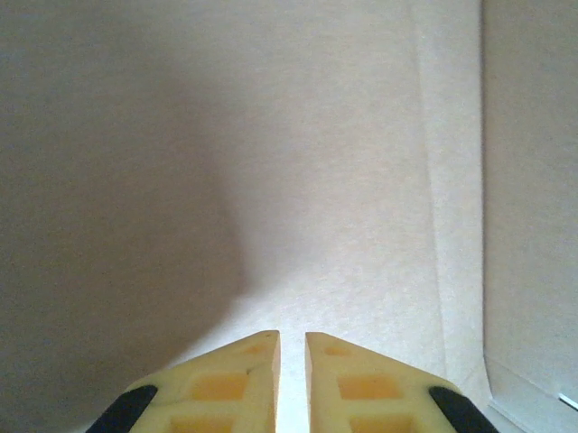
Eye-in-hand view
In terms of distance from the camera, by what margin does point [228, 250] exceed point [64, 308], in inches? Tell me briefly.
About 0.9 inches.

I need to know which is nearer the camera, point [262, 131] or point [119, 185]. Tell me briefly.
Point [119, 185], by the look of it.

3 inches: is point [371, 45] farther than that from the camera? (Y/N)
Y.

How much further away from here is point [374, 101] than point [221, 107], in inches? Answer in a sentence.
It's 1.5 inches farther away.

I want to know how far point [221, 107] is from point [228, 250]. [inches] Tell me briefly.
About 1.5 inches, straight-line.

